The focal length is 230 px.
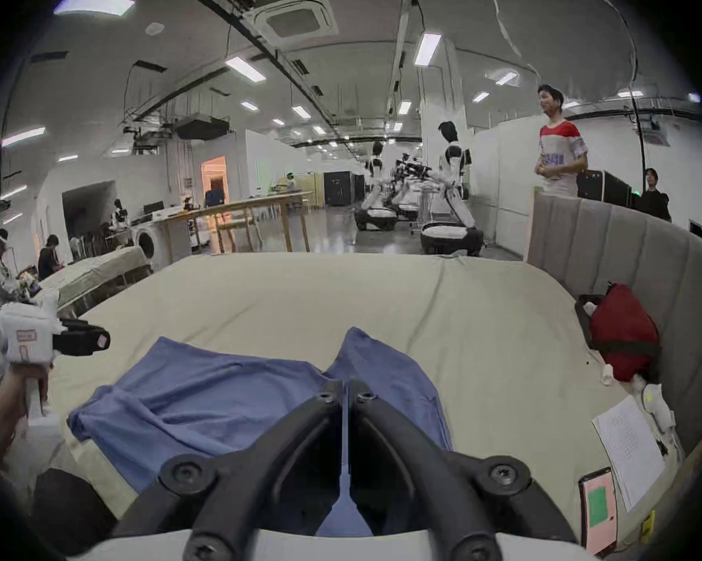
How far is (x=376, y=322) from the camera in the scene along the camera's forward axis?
518mm

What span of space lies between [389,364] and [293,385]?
167 mm

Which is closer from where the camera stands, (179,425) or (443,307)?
(179,425)

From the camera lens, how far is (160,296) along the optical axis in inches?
26.91

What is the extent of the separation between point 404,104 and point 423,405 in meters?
7.505

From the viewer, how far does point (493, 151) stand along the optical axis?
2437 millimetres

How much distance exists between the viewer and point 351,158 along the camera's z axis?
24.216 feet

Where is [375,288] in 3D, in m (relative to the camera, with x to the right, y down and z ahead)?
(0.076, 0.025, 0.690)

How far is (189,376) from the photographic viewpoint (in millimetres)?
334

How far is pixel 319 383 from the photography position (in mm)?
344

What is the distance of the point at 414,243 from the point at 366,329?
273.2 cm

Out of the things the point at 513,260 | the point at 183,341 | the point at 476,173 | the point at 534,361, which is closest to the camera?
the point at 534,361

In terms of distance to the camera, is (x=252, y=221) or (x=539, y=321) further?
(x=252, y=221)

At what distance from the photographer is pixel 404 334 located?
472mm

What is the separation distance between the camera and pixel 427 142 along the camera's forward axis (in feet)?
15.510

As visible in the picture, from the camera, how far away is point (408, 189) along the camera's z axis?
4.593 m

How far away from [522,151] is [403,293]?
276.2cm

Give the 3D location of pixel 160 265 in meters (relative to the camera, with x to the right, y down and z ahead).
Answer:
(-2.316, -0.198, 2.093)

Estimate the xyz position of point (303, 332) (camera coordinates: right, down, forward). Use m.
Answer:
(-0.107, 0.116, 0.491)

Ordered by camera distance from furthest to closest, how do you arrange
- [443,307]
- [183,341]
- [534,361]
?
[443,307], [183,341], [534,361]

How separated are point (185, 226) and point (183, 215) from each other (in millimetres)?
730

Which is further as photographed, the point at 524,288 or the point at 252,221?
the point at 252,221

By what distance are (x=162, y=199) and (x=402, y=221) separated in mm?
7476
